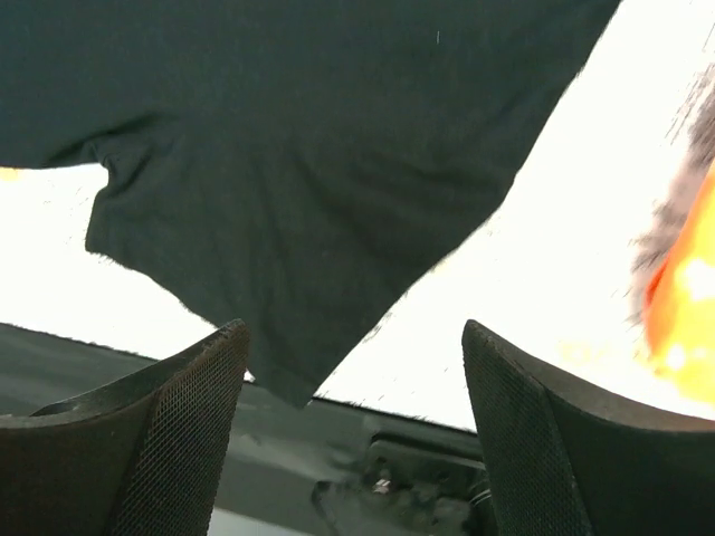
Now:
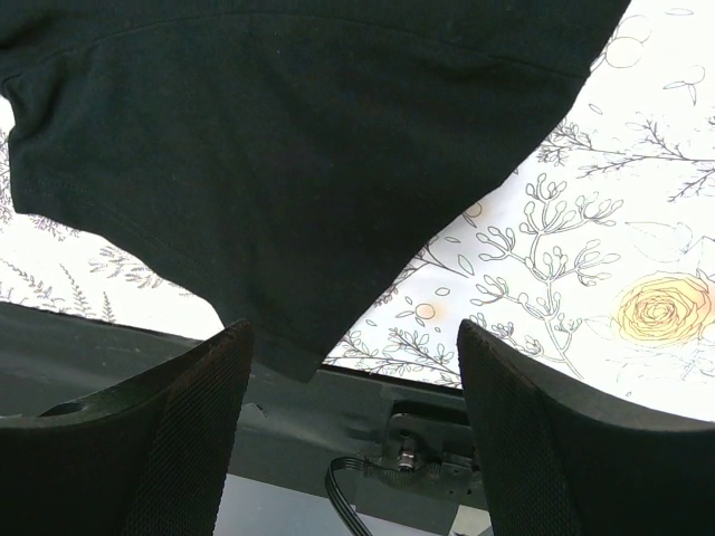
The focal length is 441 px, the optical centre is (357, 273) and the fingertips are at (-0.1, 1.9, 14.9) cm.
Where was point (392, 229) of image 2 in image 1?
[379, 280]
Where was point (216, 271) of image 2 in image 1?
[239, 307]
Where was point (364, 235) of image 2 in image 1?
[358, 283]
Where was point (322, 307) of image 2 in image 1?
[320, 342]
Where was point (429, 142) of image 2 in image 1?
[408, 217]
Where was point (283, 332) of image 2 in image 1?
[286, 363]
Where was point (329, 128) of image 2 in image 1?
[339, 205]
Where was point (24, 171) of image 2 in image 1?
[101, 219]
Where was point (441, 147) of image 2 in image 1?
[416, 221]
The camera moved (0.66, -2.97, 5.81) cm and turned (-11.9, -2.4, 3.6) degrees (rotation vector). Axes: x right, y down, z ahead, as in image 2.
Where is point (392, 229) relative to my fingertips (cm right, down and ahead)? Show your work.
In image 1: (379, 280)
Lens distortion: small
Corrected for the turn = (379, 280) rotated by (11.9, 2.4, -3.6) degrees = (396, 185)
Parallax in y = 185 - 229 = -44 px
Pixels from centre = 185 - 273 = -88 px
Depth = (focal length · move down - pixels from centre · move ahead) / parallax = (441 · (-2.97) - (-88) · 5.81) / (-44) = (-1309.77 - (-511.28)) / (-44) = -798.49 / (-44) = 18.1 cm
Right of the camera = (x - centre x) · depth / focal length = (392 - 357) · 18.1 / 441 = 1.4 cm
Down from the camera = (y - centre y) · depth / focal length = (229 - 273) · 18.1 / 441 = -1.8 cm
Offset = (right, down, depth) - fingertips = (1.4, -1.8, 18.1) - (-0.1, 1.9, 14.9) = (1.5, -3.7, 3.2) cm
Between the fingers? no
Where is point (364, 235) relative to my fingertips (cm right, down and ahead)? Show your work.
In image 1: (358, 283)
Lens distortion: small
Corrected for the turn = (358, 283) rotated by (11.9, 2.4, -3.6) degrees = (374, 190)
Parallax in y = 190 - 235 = -45 px
Pixels from centre = 190 - 273 = -83 px
Depth = (focal length · move down - pixels from centre · move ahead) / parallax = (441 · (-2.97) - (-83) · 5.81) / (-45) = (-1309.77 - (-482.23)) / (-45) = -827.54 / (-45) = 18.4 cm
Right of the camera = (x - centre x) · depth / focal length = (364 - 357) · 18.4 / 441 = 0.3 cm
Down from the camera = (y - centre y) · depth / focal length = (235 - 273) · 18.4 / 441 = -1.6 cm
Offset = (right, down, depth) - fingertips = (0.3, -1.6, 18.4) - (-0.1, 1.9, 14.9) = (0.4, -3.5, 3.5) cm
Between the fingers? no
